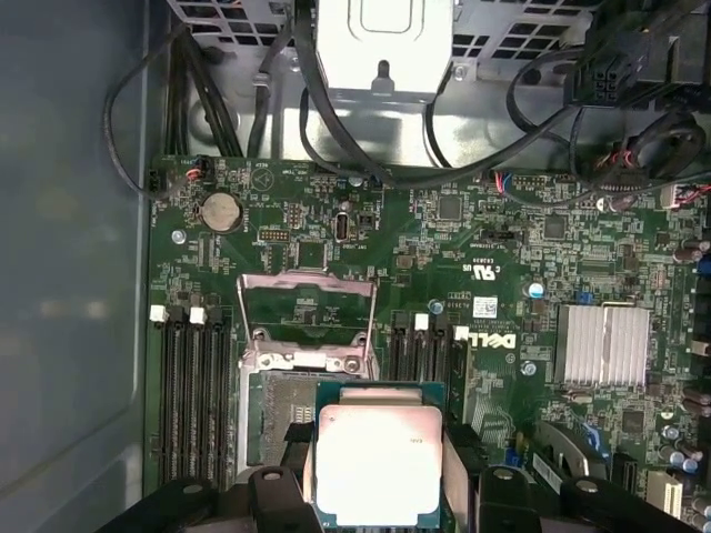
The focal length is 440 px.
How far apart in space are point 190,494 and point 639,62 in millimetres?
193

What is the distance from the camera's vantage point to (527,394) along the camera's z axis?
0.809ft

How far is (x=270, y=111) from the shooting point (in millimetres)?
254

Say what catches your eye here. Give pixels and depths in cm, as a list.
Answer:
- socket [284,413]: 24.4 cm
- motherboard [500,245]: 24.4 cm

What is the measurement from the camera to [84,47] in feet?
0.589

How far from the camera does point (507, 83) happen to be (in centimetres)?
25.5

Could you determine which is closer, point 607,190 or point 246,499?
point 246,499

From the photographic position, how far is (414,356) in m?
0.242

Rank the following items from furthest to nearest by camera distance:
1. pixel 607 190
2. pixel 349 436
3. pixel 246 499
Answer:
1. pixel 607 190
2. pixel 349 436
3. pixel 246 499

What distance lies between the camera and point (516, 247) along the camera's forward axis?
0.800ft

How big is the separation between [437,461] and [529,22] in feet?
0.654

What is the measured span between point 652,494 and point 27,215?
32.9 cm

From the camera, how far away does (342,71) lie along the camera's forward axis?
0.157 meters

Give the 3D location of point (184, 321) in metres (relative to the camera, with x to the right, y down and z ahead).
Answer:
(-0.090, 0.026, 0.232)

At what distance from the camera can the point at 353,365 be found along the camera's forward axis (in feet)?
0.786

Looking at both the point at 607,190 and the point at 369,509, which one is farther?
the point at 607,190

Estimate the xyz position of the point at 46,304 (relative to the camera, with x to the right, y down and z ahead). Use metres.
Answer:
(-0.117, 0.012, 0.165)

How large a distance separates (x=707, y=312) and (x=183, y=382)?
293 mm
